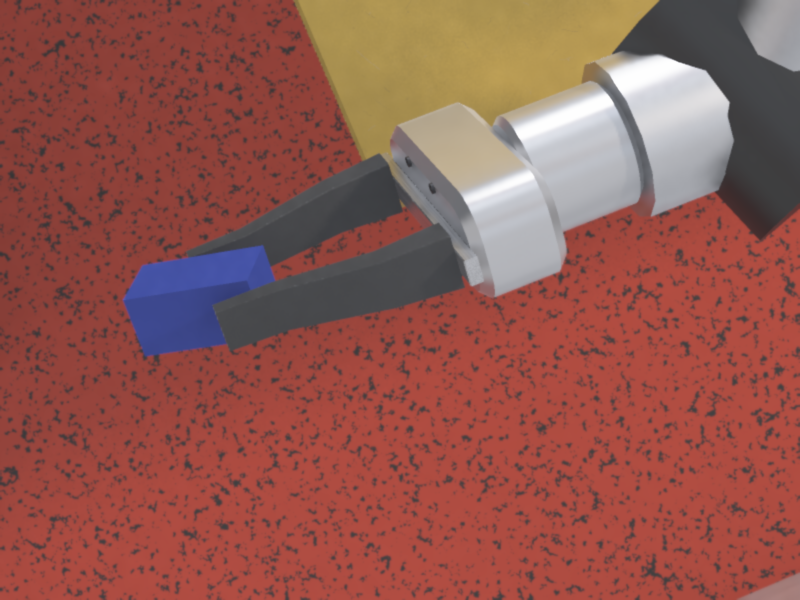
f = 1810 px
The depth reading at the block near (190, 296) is 74.9 cm.
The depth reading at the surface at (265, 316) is 73.9 cm.
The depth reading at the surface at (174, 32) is 175.4 cm.
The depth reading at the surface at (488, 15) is 94.1 cm.
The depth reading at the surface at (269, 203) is 172.7 cm.
